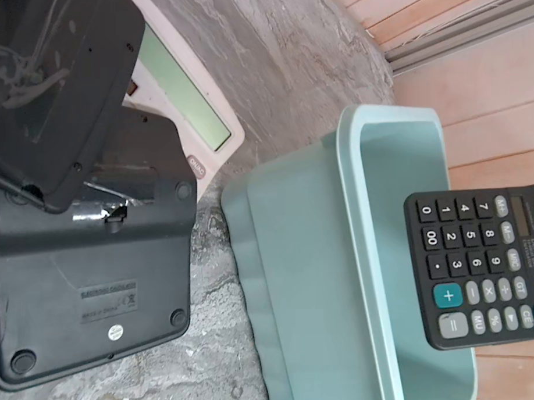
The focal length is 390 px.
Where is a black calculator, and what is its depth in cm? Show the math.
Pixel: (492, 240)
Edges: (495, 189), (515, 341)
Apparent span = √((515 − 495)² + (341 − 189)²) = 153 px
Physical span ≈ 11.5 cm
Distance from the camera = focal length × physical span / apparent span = 390 × 11.5 / 153 = 29.3 cm
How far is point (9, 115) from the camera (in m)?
0.152
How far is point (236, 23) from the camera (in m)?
0.368
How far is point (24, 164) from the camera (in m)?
0.161
